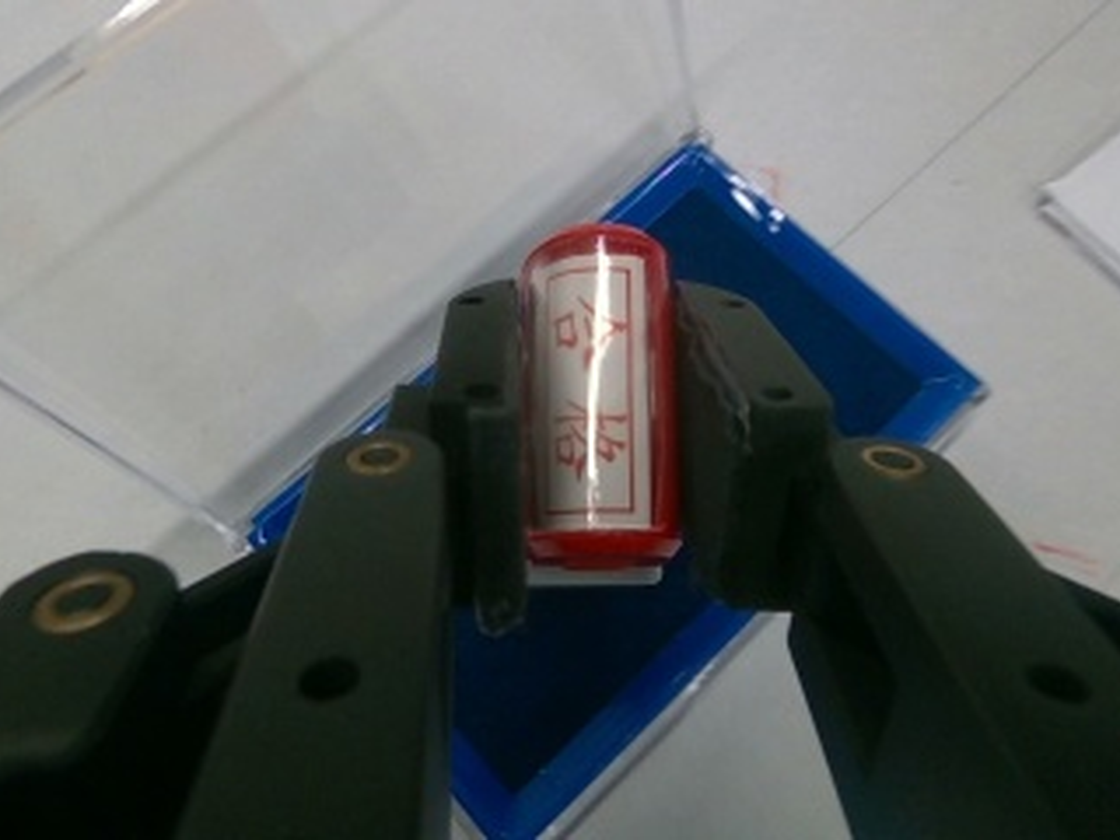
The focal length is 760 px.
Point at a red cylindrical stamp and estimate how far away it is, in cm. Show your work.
Location: (596, 281)
Edges: (593, 225), (606, 568)
Size in pixels = sqrt((606 - 593)**2 + (568 - 225)**2) = 343 px
Physical size ~ 4.8 cm
Distance = focal length * physical size / size in pixels = 760 * 4.8 / 343 = 10.6 cm
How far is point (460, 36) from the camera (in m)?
0.206
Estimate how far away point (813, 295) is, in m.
0.164
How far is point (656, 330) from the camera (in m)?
0.107
